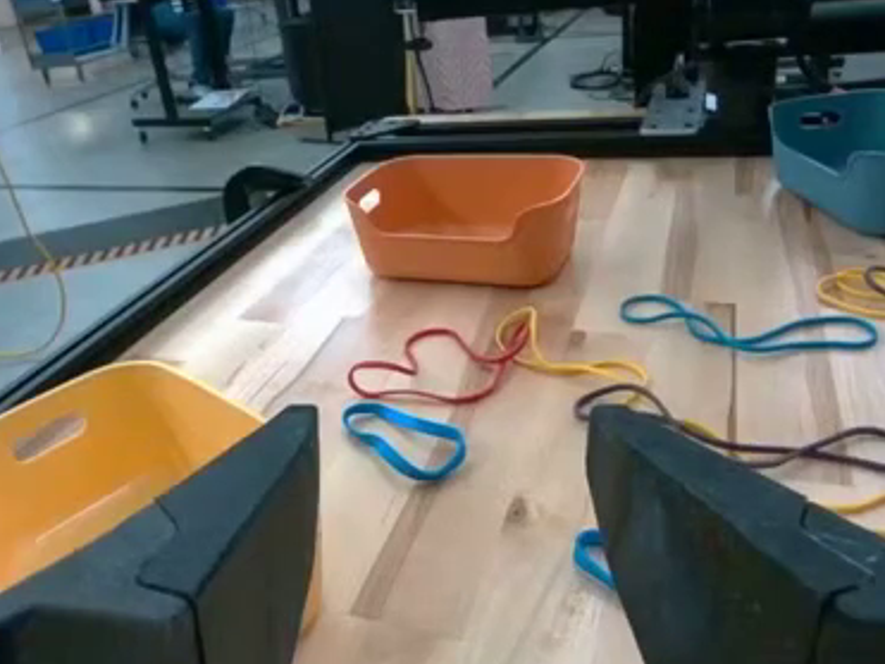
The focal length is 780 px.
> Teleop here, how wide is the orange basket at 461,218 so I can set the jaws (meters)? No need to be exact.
0.15 m.
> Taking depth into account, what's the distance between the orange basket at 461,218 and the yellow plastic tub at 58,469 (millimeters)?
350 mm.
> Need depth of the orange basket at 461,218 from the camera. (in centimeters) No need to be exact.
59 cm.
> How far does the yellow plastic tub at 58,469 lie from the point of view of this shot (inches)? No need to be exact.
14 in.
